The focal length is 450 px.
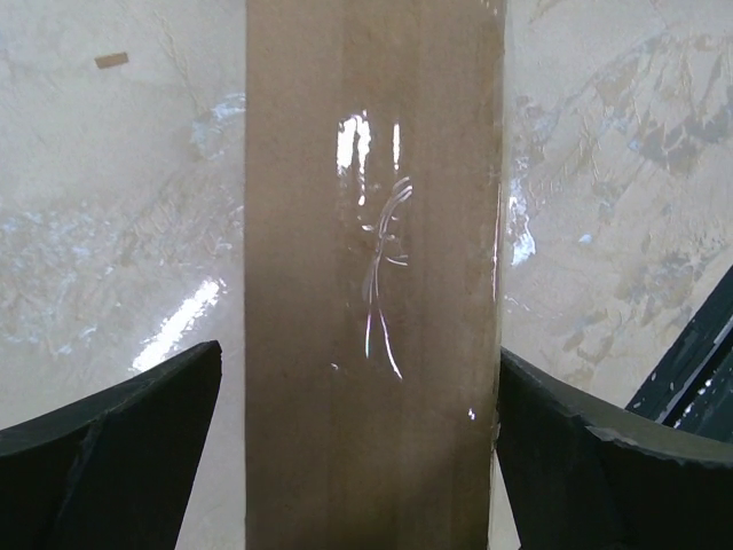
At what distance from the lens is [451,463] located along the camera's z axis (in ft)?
0.358

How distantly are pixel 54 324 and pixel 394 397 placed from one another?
250mm

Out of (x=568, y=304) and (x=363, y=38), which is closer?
(x=363, y=38)

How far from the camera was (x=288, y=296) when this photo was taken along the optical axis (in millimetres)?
104

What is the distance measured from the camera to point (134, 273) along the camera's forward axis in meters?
0.269

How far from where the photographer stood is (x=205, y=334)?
0.912 feet

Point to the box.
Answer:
(372,288)

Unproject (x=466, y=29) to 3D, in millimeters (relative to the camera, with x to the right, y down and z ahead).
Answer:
(21, -58, 102)

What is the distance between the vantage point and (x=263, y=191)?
102 millimetres

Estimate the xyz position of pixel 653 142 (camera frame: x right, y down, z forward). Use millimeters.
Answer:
(202, -98, 319)

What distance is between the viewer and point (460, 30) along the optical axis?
0.335 ft

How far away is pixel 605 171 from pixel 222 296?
0.903ft

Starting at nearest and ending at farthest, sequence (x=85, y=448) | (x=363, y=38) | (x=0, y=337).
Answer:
(x=85, y=448), (x=363, y=38), (x=0, y=337)

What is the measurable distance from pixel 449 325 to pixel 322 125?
55mm

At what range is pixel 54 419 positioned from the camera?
8.4 cm

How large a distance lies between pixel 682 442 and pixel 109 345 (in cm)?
29.0

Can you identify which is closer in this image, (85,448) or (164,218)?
(85,448)

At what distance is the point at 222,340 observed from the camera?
11.02 inches
